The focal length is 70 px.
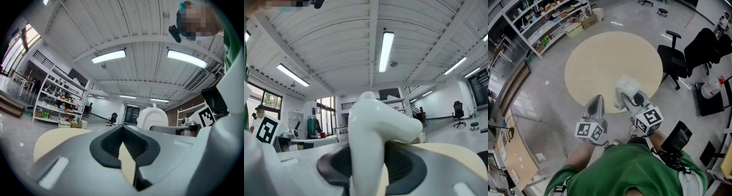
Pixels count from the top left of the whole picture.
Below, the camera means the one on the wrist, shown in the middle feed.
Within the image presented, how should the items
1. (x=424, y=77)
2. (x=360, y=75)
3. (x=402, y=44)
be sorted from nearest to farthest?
(x=402, y=44) → (x=360, y=75) → (x=424, y=77)

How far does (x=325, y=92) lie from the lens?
3532 mm

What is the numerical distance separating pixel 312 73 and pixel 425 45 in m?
3.561

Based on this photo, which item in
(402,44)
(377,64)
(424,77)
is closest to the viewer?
(402,44)

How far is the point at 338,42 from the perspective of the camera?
1.423 metres

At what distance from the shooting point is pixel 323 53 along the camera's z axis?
1.620m

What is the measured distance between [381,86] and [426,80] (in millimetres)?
2771

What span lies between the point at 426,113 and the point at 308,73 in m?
7.153

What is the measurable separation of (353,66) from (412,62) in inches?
81.61

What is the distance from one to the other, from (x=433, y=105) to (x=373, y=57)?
5268 mm

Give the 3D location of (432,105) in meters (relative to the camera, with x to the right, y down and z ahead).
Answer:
(4.709, 0.479, 4.003)

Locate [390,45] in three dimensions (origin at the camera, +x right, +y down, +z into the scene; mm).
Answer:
(468, -1070, 1270)

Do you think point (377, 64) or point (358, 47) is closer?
point (358, 47)

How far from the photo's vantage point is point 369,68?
2368 millimetres

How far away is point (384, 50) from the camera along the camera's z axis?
1396mm

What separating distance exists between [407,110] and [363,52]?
9.207ft

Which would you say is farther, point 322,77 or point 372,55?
point 322,77

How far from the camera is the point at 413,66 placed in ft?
8.031

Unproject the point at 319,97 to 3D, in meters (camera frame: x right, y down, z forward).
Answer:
(-2.433, -0.078, 3.520)

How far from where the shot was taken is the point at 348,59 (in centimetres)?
200.2

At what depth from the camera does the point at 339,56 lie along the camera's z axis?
5.974 feet

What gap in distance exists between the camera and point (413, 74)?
285.7cm

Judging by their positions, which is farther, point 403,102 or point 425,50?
point 403,102
